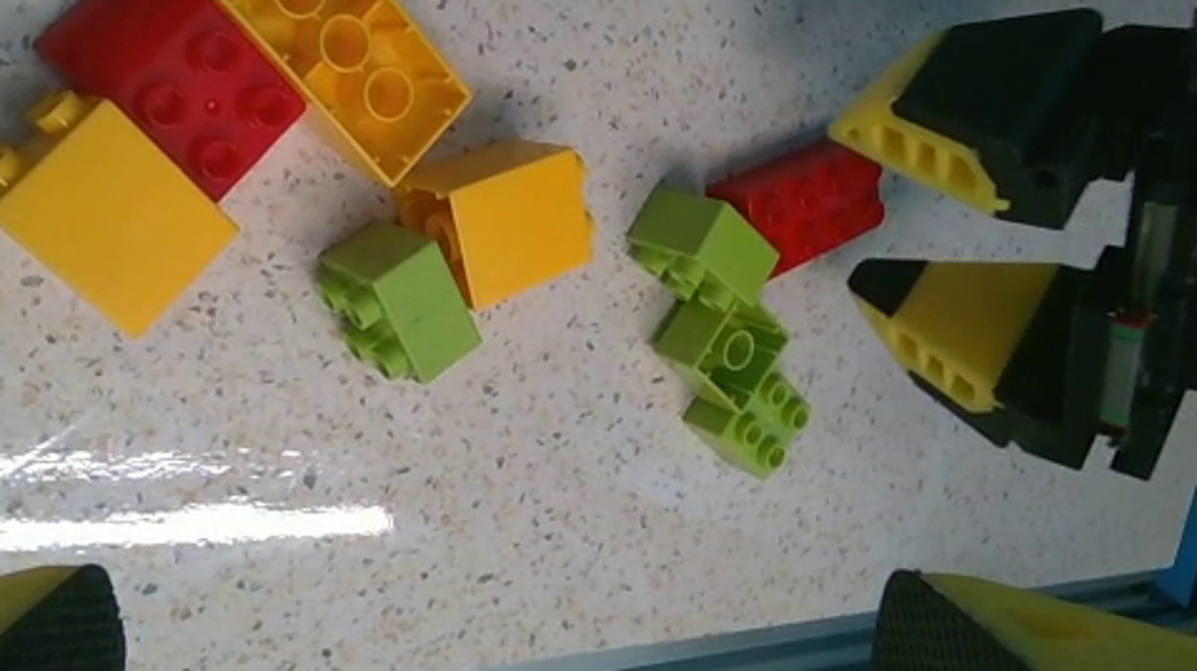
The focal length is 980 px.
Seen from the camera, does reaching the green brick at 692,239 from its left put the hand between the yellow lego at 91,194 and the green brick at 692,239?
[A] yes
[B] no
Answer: A
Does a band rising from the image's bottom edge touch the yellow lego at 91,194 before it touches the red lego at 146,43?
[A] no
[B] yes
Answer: B
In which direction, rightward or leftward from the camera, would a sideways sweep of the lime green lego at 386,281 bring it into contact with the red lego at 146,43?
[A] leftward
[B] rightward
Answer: A
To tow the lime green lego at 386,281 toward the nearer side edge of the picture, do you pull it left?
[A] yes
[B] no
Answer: A
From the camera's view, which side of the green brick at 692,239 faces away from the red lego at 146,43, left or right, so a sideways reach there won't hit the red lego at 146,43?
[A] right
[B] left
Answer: A
